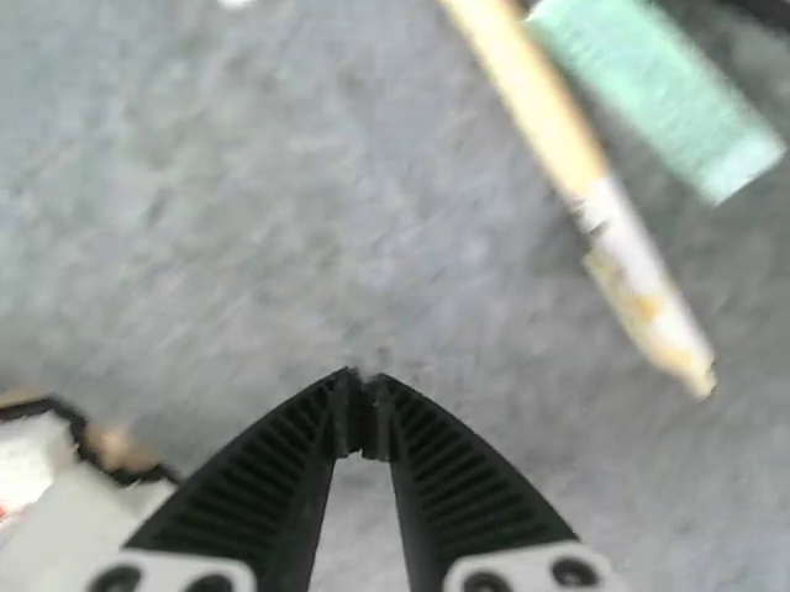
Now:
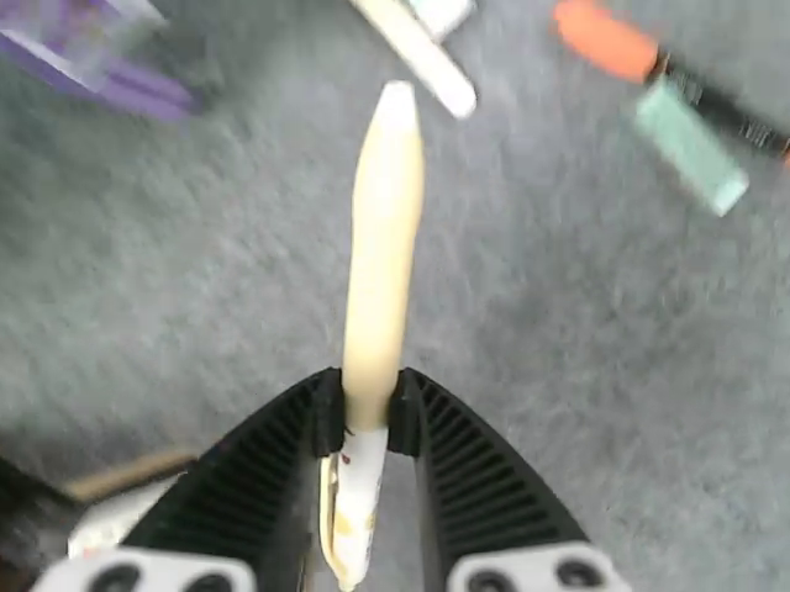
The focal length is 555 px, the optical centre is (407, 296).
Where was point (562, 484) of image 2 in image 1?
hidden
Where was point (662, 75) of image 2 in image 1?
out of view
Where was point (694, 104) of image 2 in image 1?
out of view
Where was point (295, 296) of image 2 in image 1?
[96, 254]
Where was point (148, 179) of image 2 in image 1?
out of view
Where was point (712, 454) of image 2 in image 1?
[686, 501]
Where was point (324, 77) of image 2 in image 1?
out of view
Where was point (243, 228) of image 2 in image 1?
[9, 167]
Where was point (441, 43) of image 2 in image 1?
out of view
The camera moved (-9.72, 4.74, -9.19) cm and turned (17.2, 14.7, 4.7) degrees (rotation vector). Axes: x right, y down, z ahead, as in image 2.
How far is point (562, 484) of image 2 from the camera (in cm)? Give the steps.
Same point in image 1: hidden, so can't triangulate
Estimated depth ≈ 27.9 cm
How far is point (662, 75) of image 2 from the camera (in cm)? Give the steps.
Same point in image 1: out of view, so can't triangulate
Estimated depth ≈ 23.1 cm
